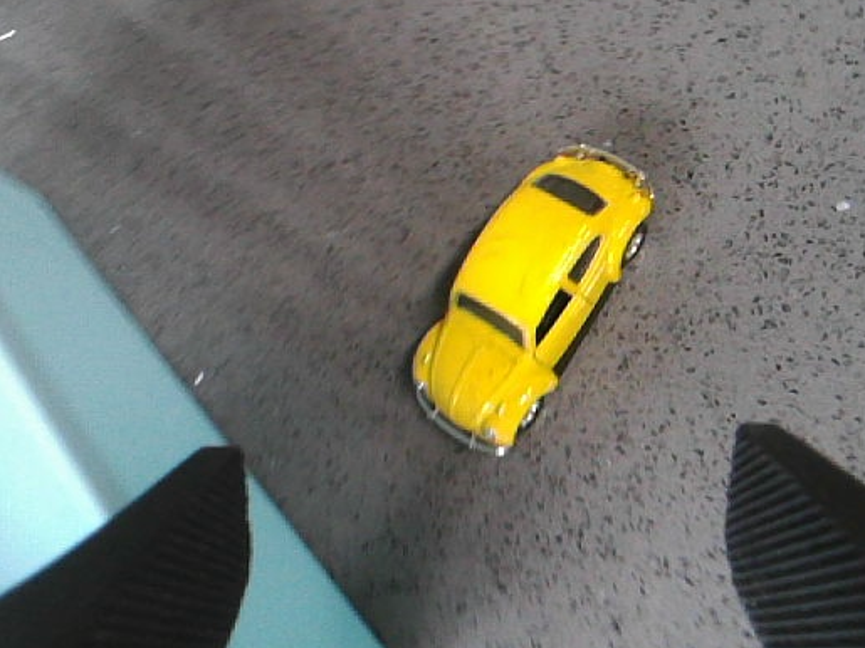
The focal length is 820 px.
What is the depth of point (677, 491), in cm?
27.1
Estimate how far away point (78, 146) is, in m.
0.40
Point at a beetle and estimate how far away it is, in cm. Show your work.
Pixel: (534, 294)
Endpoints: (466, 256), (585, 328)
Apparent size = sqrt((585 - 466)^2 + (328 - 256)^2) = 139 px
Real size ≈ 4.8 cm
Distance = focal length * real size / apparent size = 820 * 4.8 / 139 = 28.3 cm
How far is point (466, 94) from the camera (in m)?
0.34
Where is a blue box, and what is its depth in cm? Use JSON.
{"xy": [73, 449], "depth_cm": 23.3}
